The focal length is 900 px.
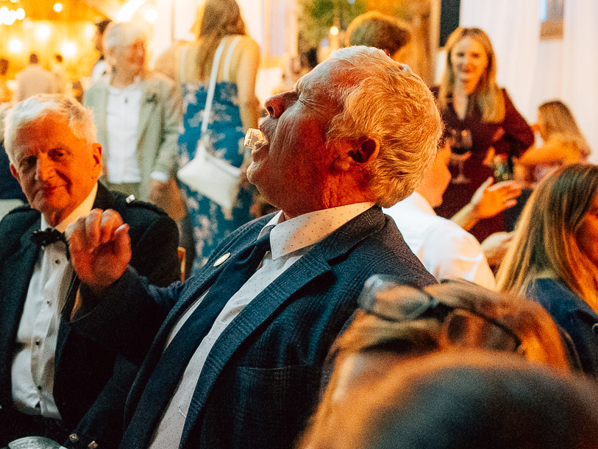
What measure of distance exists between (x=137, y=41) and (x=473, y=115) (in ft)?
5.66

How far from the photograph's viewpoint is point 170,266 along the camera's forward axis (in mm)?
2213

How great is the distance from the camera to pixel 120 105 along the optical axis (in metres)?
4.74

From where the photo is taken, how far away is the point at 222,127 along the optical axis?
14.4 ft

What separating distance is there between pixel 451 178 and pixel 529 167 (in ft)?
2.60

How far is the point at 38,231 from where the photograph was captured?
2189mm

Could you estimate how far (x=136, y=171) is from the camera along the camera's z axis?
4.82 m

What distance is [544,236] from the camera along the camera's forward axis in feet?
7.65

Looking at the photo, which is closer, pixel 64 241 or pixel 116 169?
pixel 64 241

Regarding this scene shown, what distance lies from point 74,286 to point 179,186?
8.89 feet

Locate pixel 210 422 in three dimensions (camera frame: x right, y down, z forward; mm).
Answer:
(-143, 322, 1454)

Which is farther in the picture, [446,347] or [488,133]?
[488,133]

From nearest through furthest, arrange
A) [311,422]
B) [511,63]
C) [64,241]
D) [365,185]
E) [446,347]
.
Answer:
[446,347], [311,422], [365,185], [64,241], [511,63]

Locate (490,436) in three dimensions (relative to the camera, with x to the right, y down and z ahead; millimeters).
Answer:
(99, 110, 473)

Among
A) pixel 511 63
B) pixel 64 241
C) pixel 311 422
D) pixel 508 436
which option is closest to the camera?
pixel 508 436

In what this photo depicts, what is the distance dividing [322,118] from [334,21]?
25.6 feet

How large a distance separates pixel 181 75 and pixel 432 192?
2410mm

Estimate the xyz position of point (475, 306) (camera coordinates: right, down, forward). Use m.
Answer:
(0.14, 0.06, 0.70)

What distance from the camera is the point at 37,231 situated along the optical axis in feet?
7.22

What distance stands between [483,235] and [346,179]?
2539 mm

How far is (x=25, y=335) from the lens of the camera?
2.15 meters

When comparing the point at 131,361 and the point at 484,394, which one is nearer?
the point at 484,394

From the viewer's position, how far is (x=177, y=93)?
482 cm
